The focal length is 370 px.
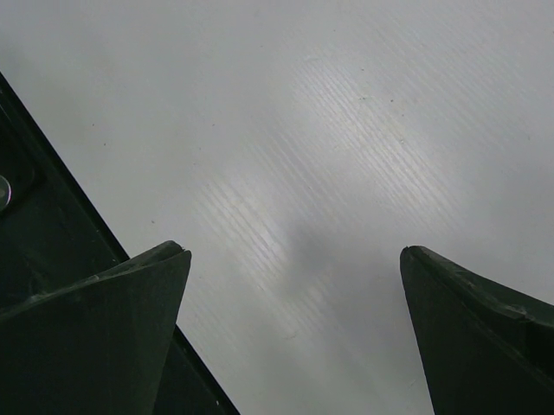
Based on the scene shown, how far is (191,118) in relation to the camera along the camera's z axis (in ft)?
0.874

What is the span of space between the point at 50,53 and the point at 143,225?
0.524ft

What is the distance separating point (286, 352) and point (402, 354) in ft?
0.236

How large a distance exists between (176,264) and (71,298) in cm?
5.0

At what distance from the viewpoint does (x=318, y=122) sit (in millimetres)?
244

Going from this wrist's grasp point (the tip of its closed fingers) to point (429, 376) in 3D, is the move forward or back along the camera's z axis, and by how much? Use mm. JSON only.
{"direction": "back", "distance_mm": 33}

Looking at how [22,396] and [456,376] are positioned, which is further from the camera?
[456,376]

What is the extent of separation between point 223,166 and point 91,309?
180mm

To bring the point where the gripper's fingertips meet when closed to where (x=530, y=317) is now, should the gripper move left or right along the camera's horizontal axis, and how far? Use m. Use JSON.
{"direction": "right", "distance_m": 0.046}

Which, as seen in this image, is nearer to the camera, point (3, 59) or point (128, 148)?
point (128, 148)

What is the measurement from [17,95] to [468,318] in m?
0.353

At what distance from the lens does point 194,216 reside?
261mm

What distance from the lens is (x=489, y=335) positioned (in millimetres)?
79

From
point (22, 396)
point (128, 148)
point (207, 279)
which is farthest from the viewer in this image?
point (128, 148)

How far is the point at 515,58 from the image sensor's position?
21.7 cm

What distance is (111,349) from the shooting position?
0.093 m

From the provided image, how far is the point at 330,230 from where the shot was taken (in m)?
0.238

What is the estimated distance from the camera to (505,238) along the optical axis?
212mm

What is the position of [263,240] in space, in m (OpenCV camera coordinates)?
(-0.008, 0.022, 0.248)

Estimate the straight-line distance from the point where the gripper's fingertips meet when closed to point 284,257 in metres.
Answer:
0.096

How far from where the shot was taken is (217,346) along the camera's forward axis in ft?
0.828

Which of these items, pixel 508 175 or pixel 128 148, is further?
pixel 128 148

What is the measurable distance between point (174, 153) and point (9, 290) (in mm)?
168

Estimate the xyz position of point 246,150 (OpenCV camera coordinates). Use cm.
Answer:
(-2.0, -3.8, 25.5)

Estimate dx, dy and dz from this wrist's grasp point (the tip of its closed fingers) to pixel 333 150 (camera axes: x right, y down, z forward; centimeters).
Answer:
(3.0, -5.4, 9.1)

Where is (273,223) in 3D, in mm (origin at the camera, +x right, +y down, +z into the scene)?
(-2, 11, 247)

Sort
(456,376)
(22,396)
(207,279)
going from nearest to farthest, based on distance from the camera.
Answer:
(22,396) < (456,376) < (207,279)
